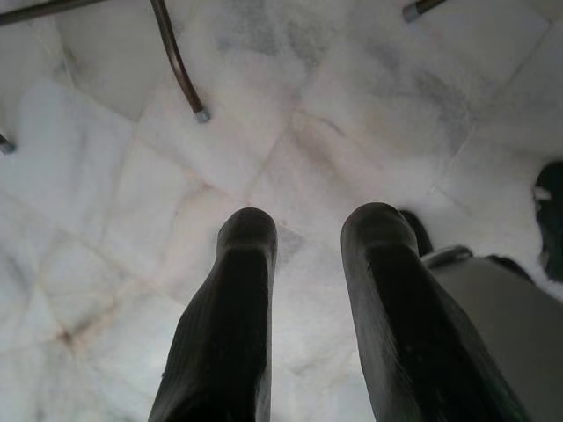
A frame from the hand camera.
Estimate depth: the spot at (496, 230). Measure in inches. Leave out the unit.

22.7

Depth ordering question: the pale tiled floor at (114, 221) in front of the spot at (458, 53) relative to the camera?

No

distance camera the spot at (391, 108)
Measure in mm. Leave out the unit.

599

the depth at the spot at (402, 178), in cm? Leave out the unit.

59.4

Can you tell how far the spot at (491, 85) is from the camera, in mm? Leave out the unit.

568

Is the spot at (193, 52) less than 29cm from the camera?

No

